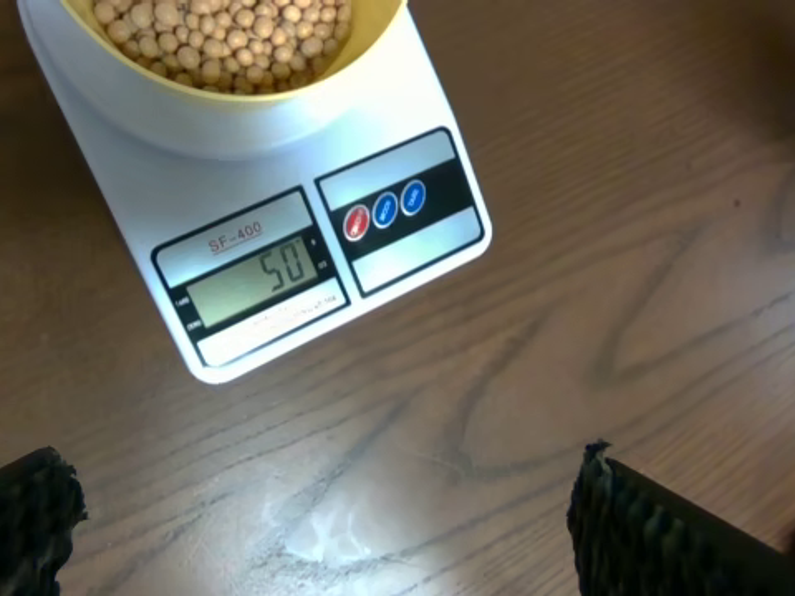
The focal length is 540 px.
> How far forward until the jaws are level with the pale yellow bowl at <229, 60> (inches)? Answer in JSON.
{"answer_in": 5.2}
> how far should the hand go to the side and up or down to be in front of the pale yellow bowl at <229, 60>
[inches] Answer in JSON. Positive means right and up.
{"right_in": -1.3, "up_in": 2.5}
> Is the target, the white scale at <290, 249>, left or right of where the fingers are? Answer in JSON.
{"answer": "left"}
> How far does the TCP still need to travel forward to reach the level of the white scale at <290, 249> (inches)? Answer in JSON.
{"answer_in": 5.5}
